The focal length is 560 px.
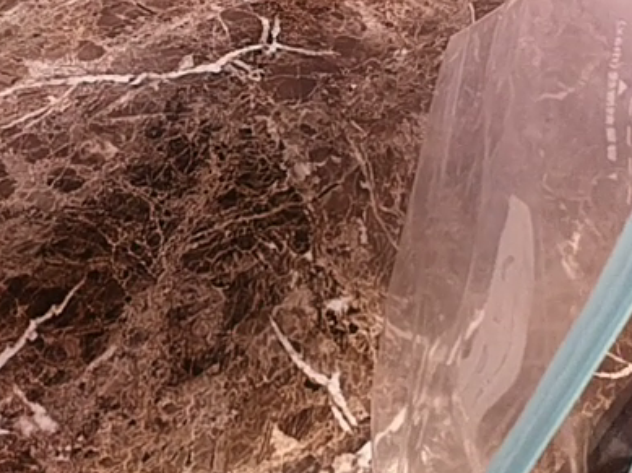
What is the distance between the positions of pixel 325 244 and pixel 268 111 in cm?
8.8

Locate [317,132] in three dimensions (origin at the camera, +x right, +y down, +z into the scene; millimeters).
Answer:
(1, -63, 334)

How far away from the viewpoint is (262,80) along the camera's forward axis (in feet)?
1.092

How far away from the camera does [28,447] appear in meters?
0.218

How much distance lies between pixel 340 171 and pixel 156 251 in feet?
0.390

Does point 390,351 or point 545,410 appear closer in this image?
point 545,410

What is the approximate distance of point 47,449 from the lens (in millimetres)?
221

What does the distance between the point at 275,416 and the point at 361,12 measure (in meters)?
0.286

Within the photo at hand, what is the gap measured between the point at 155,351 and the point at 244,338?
4.5 centimetres

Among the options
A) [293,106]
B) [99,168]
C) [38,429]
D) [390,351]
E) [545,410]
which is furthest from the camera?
[293,106]

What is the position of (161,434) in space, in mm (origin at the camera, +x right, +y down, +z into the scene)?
(-73, 92, 243)

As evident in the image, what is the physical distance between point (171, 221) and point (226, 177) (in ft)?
0.133

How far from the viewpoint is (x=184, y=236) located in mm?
281

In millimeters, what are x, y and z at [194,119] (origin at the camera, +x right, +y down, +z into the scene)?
(-69, -66, 307)

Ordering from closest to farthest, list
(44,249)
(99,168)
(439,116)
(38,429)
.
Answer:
(38,429)
(44,249)
(99,168)
(439,116)

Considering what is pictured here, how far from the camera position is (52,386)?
0.763 ft

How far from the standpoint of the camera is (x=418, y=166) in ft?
1.150

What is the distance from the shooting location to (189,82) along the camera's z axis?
314 millimetres

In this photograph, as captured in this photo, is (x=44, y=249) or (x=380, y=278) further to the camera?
(x=380, y=278)

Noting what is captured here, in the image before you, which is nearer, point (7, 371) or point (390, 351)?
point (7, 371)

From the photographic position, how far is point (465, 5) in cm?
43.6

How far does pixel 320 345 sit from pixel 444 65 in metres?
0.233

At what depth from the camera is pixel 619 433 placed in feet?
0.256
